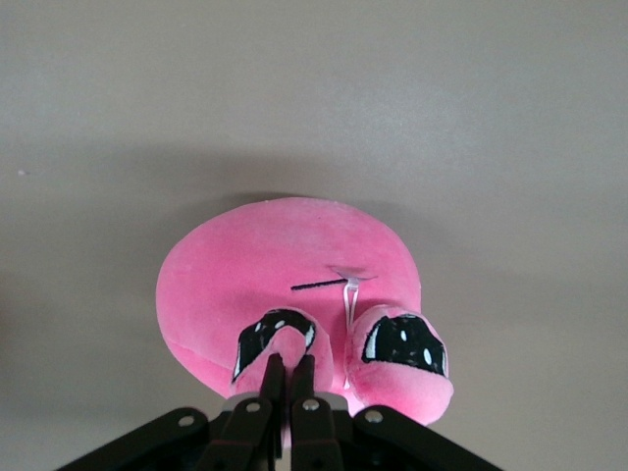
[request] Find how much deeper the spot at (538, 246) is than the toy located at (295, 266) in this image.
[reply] around 127mm
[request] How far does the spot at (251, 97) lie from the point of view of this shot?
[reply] around 319mm
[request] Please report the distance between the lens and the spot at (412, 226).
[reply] around 343mm
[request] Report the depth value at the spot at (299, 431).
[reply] around 103mm
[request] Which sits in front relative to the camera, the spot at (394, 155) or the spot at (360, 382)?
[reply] the spot at (360, 382)
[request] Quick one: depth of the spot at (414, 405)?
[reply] around 161mm
